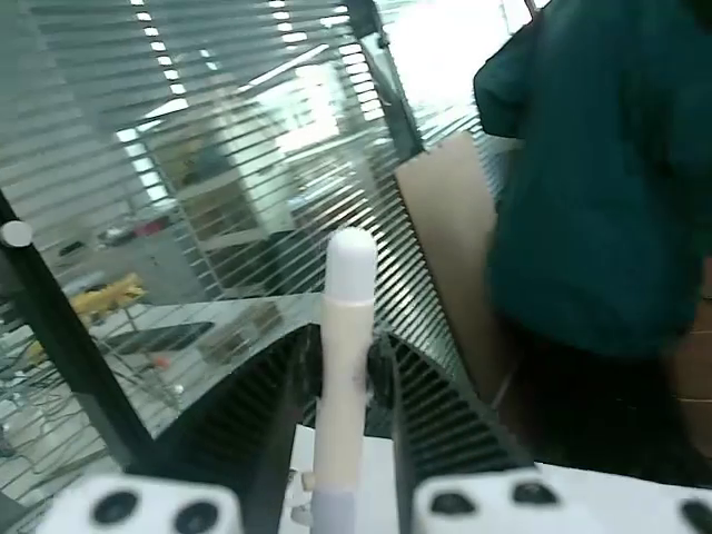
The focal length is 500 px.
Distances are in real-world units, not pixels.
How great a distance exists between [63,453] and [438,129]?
1.26 metres

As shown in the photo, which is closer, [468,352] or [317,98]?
[317,98]

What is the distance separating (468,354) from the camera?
61.52 inches

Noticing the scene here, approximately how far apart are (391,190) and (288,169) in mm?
354

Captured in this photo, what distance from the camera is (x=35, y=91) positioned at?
0.70 m

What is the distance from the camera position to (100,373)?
66.6 cm

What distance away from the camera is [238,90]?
0.98 metres

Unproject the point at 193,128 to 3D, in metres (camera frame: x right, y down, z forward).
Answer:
(-0.310, -0.246, 0.890)

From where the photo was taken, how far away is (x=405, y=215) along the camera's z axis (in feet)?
4.53

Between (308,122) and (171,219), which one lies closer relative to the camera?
(171,219)

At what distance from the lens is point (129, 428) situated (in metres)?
0.68

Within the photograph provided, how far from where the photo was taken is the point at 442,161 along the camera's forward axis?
4.910 ft

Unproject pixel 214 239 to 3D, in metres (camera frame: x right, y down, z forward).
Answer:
(-0.280, -0.050, 0.911)

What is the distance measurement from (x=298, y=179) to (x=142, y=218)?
1.232 ft

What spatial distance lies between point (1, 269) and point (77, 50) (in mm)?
362

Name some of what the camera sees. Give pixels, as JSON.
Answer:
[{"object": "white pen", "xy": [350, 279]}]

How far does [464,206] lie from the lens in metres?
1.59
